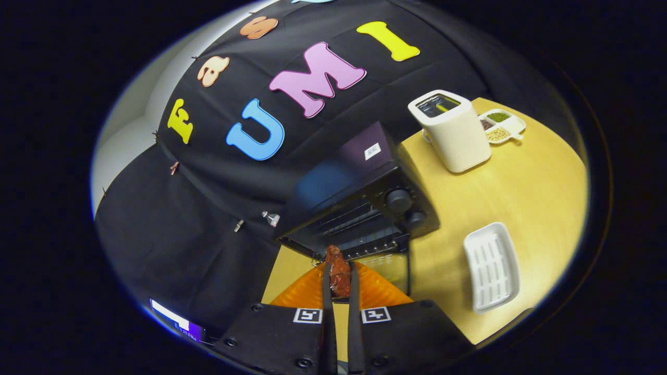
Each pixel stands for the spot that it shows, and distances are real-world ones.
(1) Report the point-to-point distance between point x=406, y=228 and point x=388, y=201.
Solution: about 86 mm
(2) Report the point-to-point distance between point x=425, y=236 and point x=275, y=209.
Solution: about 939 mm
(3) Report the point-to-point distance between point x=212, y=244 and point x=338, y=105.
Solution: about 1238 mm
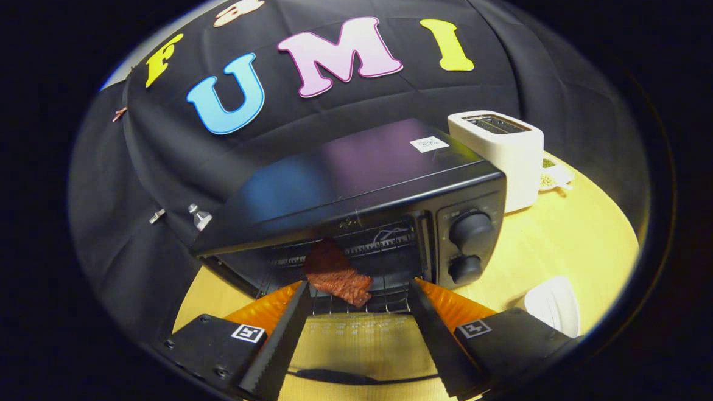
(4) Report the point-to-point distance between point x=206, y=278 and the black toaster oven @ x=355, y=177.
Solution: about 540 mm
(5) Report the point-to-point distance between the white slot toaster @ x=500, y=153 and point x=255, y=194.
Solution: about 340 mm
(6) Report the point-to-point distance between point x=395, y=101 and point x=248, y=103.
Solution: about 508 mm
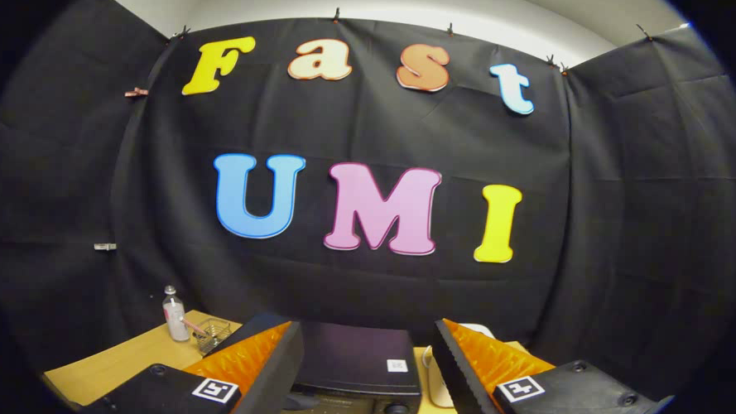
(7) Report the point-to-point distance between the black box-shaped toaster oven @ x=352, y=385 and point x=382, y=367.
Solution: about 66 mm
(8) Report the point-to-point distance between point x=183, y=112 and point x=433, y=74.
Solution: about 993 mm
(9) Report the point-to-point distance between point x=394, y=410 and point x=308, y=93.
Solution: about 1008 mm
